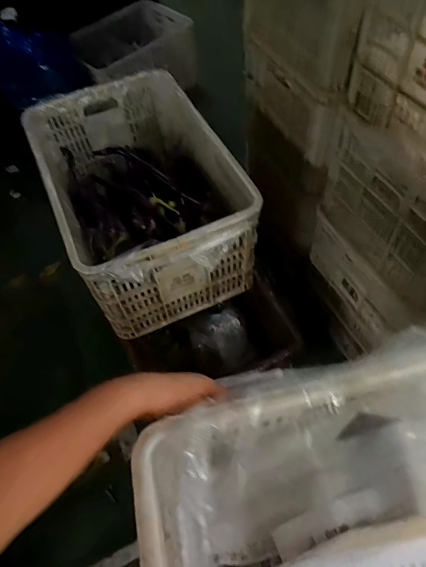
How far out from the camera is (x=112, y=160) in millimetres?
1276

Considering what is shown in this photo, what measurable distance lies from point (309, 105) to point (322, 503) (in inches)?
33.13

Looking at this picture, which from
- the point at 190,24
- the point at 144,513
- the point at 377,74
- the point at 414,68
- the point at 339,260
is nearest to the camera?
the point at 144,513

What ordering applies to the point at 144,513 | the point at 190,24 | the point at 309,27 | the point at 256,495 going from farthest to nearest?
1. the point at 190,24
2. the point at 309,27
3. the point at 256,495
4. the point at 144,513

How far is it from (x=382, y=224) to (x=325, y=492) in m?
0.706

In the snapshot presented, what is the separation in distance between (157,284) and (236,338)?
1.241 feet

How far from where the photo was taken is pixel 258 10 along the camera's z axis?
0.938m

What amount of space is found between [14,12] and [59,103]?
77.9 centimetres

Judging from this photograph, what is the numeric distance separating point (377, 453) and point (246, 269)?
0.703m

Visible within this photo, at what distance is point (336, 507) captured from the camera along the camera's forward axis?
342 millimetres

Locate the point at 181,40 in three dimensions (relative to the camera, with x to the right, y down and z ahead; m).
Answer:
(-0.155, -1.177, 1.944)

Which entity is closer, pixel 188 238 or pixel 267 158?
pixel 188 238

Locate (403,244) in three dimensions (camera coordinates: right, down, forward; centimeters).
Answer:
(41.1, -8.4, 86.6)

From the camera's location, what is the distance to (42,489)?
0.333 meters

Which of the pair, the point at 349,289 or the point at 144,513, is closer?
the point at 144,513

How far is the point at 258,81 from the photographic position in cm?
109.5

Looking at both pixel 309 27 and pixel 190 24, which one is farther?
pixel 190 24

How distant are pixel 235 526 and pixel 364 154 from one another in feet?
2.445

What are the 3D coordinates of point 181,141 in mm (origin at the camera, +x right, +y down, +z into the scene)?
(-85, -385, 1089)

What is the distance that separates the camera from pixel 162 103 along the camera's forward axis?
1179 mm

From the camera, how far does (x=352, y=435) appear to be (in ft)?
1.238

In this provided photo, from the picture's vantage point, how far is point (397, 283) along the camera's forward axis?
0.937m

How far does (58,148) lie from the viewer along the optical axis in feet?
3.715
